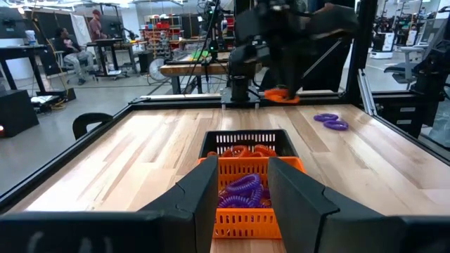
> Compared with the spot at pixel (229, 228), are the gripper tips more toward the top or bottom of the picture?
Top
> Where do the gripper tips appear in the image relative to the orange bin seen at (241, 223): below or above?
Above
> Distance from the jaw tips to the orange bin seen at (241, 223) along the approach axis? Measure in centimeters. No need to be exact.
About 12 cm
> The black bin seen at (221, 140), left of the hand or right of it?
Left
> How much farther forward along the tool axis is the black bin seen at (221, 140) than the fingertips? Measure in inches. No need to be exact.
About 13 in
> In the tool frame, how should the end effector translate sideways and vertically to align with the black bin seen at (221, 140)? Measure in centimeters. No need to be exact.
Left by 2 cm, down by 12 cm
